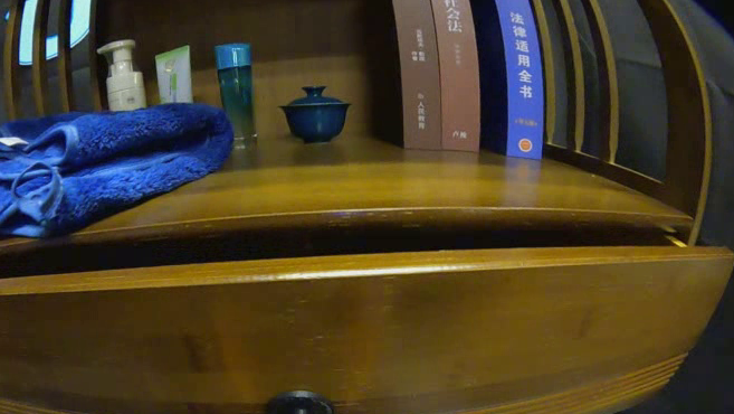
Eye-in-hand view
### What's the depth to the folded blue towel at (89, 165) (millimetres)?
The depth of the folded blue towel at (89, 165) is 161mm.

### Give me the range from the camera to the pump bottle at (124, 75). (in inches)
The pump bottle at (124, 75) sits 13in from the camera.

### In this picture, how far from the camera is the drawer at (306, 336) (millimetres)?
The camera sees the drawer at (306, 336) at a depth of 111mm.

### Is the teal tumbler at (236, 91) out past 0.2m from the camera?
Yes

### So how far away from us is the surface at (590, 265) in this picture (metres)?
From the lens, the surface at (590, 265) is about 0.12m away.

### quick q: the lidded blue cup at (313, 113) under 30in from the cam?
Yes

